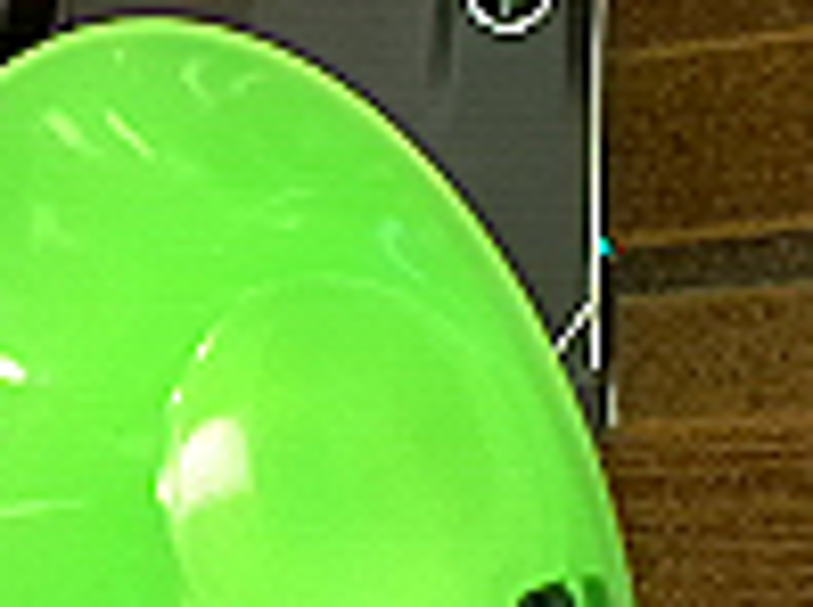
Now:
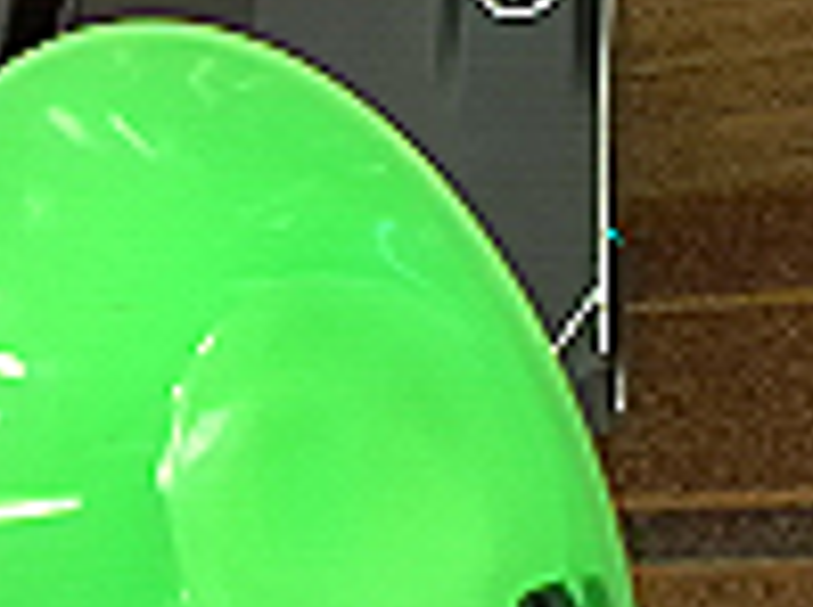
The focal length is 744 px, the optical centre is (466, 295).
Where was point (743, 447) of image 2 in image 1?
[744, 178]
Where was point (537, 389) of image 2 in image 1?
moved
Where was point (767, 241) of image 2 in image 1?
out of view
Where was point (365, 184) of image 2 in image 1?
moved
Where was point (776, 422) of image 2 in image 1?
[776, 153]
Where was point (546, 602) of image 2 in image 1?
on the gripper
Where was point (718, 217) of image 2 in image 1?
out of view
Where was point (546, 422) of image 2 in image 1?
moved
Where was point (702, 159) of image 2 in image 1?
out of view
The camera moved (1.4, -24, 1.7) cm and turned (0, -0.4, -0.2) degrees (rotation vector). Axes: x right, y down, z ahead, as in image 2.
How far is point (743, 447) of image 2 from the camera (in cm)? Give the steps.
Match in image 1: (744, 178)
Lens distortion: small
With the camera's turn undone = (744, 178) rotated by (0, 0.4, 0.2) degrees = (750, 179)
Disparity in y = 179 - 447 = -268 px
Pixels from centre = 179 - 295 = -116 px
Depth = (focal length * move down - pixels from centre * move ahead) / disparity = (744 * (-24) - (-116) * 1.7) / (-268) = (-17856 - (-197.2)) / (-268) = -17658.8 / (-268) = 65.9 cm
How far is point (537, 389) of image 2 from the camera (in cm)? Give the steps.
Match in image 1: it moved, so can't triangulate
Estimated depth: about 12.4 cm
